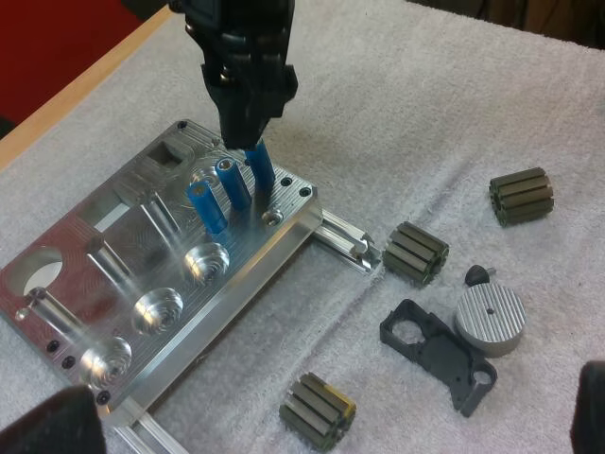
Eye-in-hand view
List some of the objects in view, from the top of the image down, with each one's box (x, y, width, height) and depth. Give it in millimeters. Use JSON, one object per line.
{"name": "silver metal plate", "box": [0, 121, 322, 305], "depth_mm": 447}
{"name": "blue metal cylinder", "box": [245, 139, 30, 53], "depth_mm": 456}
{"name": "blue metal cylinder", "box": [216, 157, 35, 54], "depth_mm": 440}
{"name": "dark grooved cylinder", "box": [490, 167, 64, 59], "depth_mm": 462}
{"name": "blue metal cylinder", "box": [187, 182, 40, 52], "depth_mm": 432}
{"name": "dark grooved cylinder", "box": [383, 222, 66, 63], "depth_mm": 448}
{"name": "black thumb screw", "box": [465, 265, 30, 22], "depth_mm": 448}
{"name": "silver ridged metal disc", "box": [456, 284, 71, 74], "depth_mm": 411}
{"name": "black plastic bracket", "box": [380, 300, 117, 117], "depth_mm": 420}
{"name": "dark grooved cylinder", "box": [279, 373, 77, 78], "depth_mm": 387}

